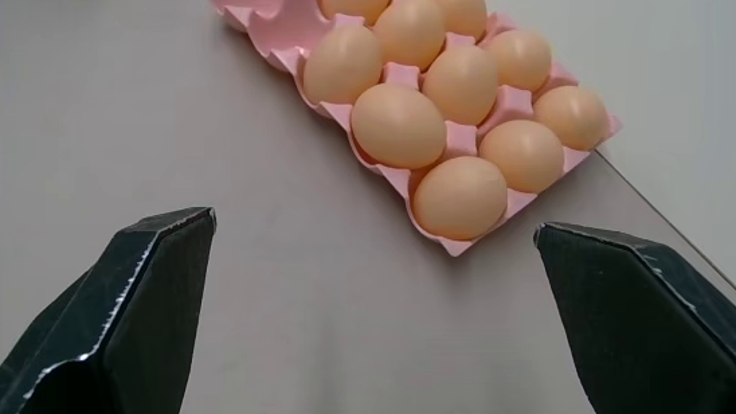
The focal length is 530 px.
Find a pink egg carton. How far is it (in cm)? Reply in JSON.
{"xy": [280, 14], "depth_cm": 31.9}
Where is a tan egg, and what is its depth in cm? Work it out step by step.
Location: (571, 110)
Edges: (551, 92), (599, 140)
Size in the image = sqrt((599 - 551)^2 + (140 - 92)^2) = 68 px
Actual size: about 3.6 cm
Distance = focal length * actual size / size in the image = 530 * 3.6 / 68 = 28.1 cm
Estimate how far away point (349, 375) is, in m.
0.234
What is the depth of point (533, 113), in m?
0.287
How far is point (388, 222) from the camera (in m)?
0.279
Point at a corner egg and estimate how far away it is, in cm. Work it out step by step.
Location: (524, 148)
Edges: (498, 126), (553, 182)
Size in the image = sqrt((553 - 498)^2 + (182 - 126)^2) = 78 px
Actual size: about 3.9 cm
Distance = focal length * actual size / size in the image = 530 * 3.9 / 78 = 26.5 cm
